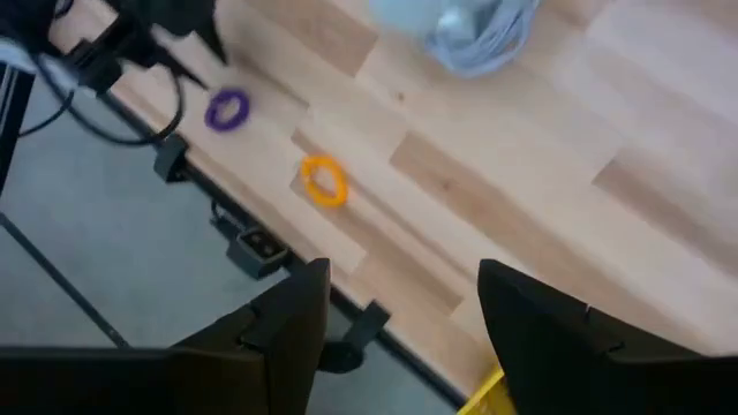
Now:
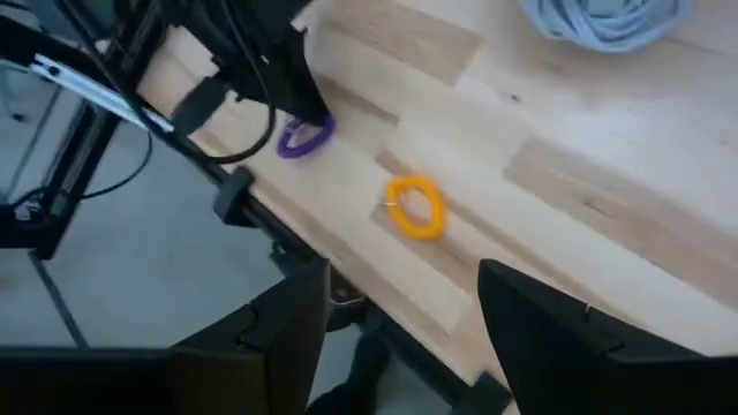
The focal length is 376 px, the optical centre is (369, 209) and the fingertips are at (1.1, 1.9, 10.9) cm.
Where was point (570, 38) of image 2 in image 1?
[440, 60]
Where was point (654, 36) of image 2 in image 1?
[499, 63]
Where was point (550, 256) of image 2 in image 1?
[420, 225]
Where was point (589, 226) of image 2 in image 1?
[446, 205]
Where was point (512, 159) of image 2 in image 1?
[396, 149]
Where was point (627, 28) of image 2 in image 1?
[478, 58]
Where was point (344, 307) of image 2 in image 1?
[270, 261]
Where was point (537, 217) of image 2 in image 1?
[411, 195]
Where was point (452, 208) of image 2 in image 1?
[351, 184]
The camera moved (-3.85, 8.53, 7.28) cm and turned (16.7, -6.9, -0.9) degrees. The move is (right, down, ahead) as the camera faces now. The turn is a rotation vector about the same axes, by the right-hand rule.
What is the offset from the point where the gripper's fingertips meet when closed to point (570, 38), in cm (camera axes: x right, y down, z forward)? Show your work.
In image 1: (440, 60)
Lens distortion: small
Corrected for the turn = (440, 60) rotated by (-16.7, 6.9, 0.9) degrees = (483, 176)
Parallax in y = 176 - 38 = 138 px
Pixels from centre = 176 - 209 = -33 px
Depth = (focal length × move down - pixels from centre × move ahead) / parallax = (376 × 8.53 - (-33) × 7.28) / 138 = (3207.28 - (-240.24)) / 138 = 3447.52 / 138 = 25.0 cm
Right of the camera ≈ 13.5 cm
Down from the camera ≈ -11.5 cm
From the fingertips = (right, down, depth) - fingertips = (13.5, -11.5, 25.0) - (1.1, 1.9, 10.9) = (12.4, -13.4, 14.1) cm
Between the fingers? no
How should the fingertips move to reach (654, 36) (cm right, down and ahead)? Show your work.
In image 1: (499, 63)
Lens distortion: small
Corrected for the turn = (499, 63) rotated by (-16.7, 6.9, 0.9) degrees = (543, 178)
Parallax in y = 178 - 36 = 142 px
Pixels from centre = 178 - 209 = -31 px
Depth = (focal length × move down - pixels from centre × move ahead) / parallax = (376 × 8.53 - (-31) × 7.28) / 142 = (3207.28 - (-225.68)) / 142 = 3432.96 / 142 = 24.2 cm
Right of the camera ≈ 18.6 cm
Down from the camera ≈ -11.3 cm
From the fingertips = (right, down, depth) - fingertips = (18.6, -11.3, 24.2) - (1.1, 1.9, 10.9) = (17.5, -13.2, 13.3) cm
Between the fingers? no
